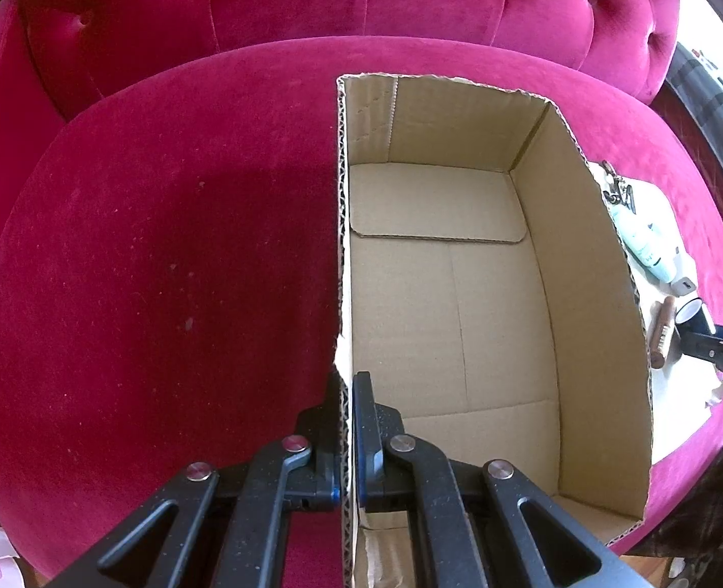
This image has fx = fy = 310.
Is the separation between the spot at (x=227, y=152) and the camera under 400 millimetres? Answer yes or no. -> yes
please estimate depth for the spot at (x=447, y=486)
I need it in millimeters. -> 59 millimetres
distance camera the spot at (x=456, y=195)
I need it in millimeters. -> 169 millimetres
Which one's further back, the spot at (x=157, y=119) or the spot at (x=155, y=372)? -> the spot at (x=157, y=119)
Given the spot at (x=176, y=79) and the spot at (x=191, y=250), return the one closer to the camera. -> the spot at (x=191, y=250)
